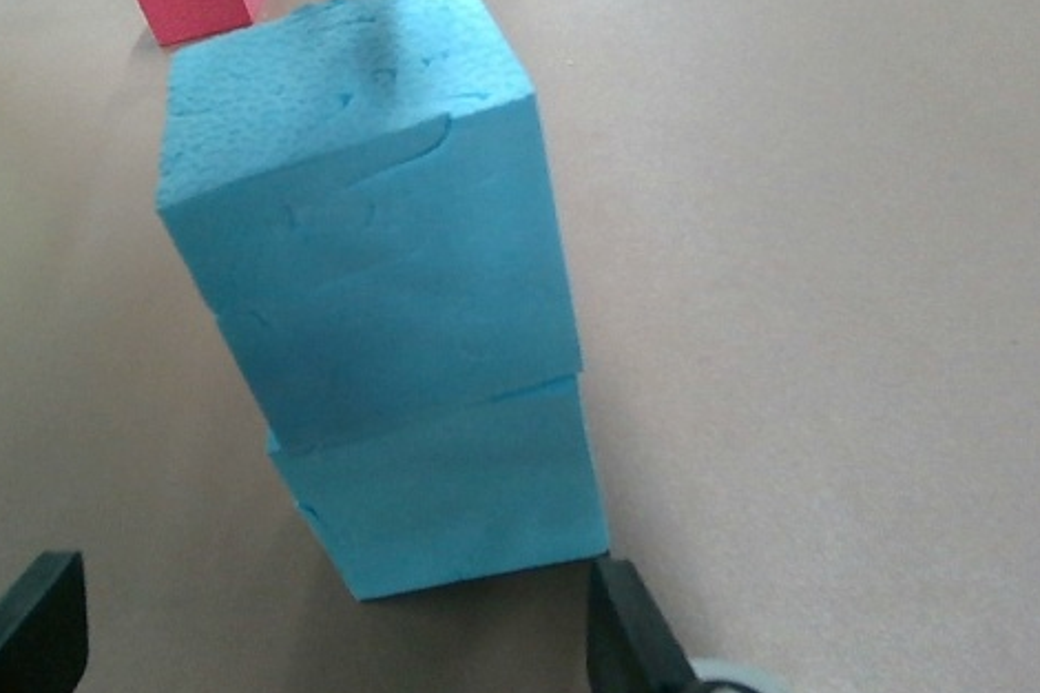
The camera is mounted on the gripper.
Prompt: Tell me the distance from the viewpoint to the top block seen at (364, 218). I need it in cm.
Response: It's 13.4 cm away.

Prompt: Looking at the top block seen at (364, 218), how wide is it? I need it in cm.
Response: That'd be about 5.8 cm.

